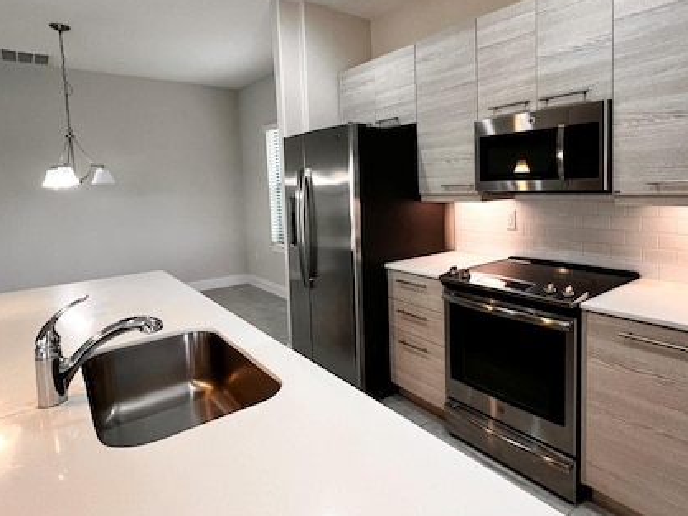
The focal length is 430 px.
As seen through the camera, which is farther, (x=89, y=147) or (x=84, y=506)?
(x=89, y=147)

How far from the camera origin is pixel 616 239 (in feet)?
6.68

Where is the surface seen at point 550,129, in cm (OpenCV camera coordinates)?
(100, -63, 189)

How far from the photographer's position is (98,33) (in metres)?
4.01

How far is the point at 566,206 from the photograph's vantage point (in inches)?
88.8

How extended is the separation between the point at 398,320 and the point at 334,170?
1.05 m

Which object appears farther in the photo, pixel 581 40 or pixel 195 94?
pixel 195 94

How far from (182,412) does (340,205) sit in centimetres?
152

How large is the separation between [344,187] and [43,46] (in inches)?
143

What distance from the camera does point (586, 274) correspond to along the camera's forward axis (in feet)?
6.86

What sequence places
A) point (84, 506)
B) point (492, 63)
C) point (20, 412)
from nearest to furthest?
point (84, 506)
point (20, 412)
point (492, 63)

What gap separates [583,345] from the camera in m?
1.70

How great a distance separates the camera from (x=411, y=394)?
286 centimetres

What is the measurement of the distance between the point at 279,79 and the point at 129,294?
1.79 metres

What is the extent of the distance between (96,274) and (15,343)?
4.43 metres

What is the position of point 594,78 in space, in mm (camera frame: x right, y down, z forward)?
(1129, -811, 1699)

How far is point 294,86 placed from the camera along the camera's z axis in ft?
10.5

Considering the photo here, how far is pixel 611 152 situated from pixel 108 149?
18.4 feet

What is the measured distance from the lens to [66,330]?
1.82 metres

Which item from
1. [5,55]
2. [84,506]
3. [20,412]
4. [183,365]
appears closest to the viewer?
[84,506]

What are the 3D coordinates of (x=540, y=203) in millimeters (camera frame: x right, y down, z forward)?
(1176, -328, 2375)

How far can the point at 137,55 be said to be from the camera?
4681 mm
